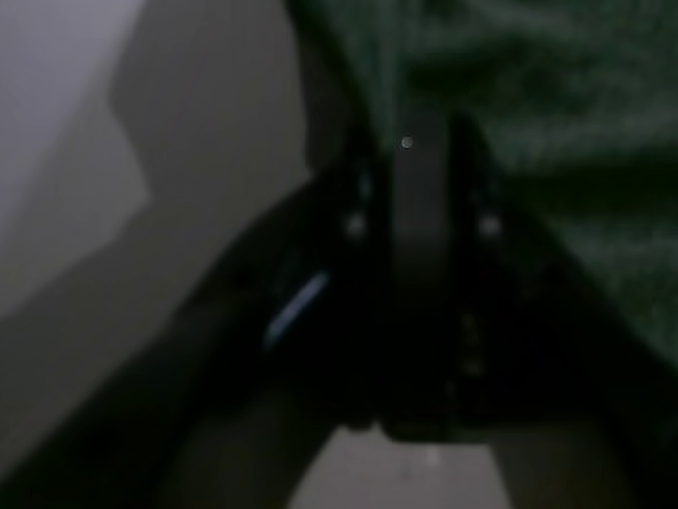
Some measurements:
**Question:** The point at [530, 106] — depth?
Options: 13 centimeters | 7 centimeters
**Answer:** 13 centimeters

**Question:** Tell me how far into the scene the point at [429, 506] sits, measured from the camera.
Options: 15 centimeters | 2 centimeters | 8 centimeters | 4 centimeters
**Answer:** 15 centimeters

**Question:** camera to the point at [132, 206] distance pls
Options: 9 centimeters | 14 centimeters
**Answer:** 14 centimeters

